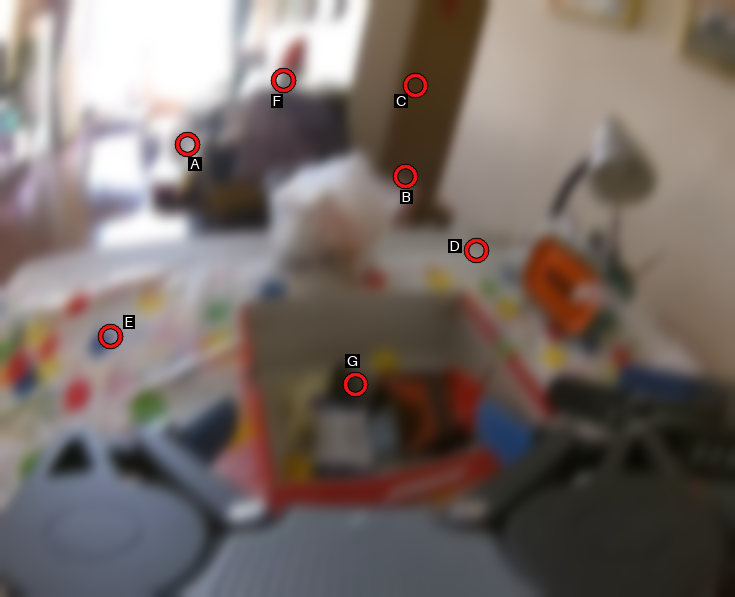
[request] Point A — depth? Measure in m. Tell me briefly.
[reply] It's 2.3 m away.
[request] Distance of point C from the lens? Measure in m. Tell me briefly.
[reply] I'd estimate 2.2 m.
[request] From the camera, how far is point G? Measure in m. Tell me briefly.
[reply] Estimated at 0.4 m.
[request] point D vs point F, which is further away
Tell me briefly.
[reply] The more distant is point F.
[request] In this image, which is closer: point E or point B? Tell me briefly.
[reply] Point E is in front.
